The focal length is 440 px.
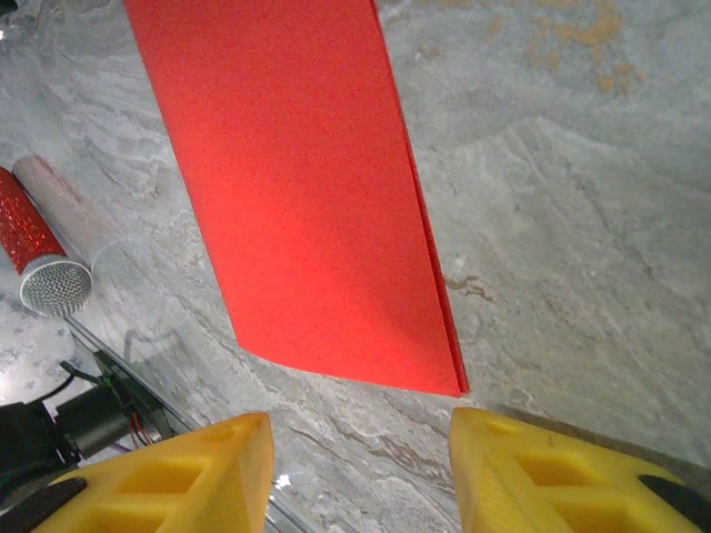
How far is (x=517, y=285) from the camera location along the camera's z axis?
8.0 centimetres

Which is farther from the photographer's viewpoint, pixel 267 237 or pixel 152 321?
pixel 152 321

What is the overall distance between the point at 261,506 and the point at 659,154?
9.0cm

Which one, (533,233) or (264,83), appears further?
(264,83)

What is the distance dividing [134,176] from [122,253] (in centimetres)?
9.2

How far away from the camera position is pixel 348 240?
109mm

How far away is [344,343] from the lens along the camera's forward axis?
0.128m

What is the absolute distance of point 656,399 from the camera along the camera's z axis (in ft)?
0.230

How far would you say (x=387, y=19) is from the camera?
7.7 cm

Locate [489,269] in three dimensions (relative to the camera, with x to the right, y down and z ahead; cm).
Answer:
(2.5, 0.0, 8.3)

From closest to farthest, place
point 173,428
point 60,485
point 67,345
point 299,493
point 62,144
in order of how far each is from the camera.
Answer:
point 60,485 → point 299,493 → point 62,144 → point 173,428 → point 67,345

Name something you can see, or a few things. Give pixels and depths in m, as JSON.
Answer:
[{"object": "paper", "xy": [296, 189], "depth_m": 0.115}, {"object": "cylinder", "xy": [34, 239], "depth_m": 0.376}]

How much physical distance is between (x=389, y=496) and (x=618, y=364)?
105 millimetres

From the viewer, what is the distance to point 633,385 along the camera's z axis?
72 millimetres

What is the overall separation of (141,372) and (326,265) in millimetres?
346

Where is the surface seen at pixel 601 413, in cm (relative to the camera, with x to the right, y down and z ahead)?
(4.5, 2.7, 7.8)

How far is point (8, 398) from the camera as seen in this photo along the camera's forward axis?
0.641 m

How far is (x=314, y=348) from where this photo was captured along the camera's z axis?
142mm
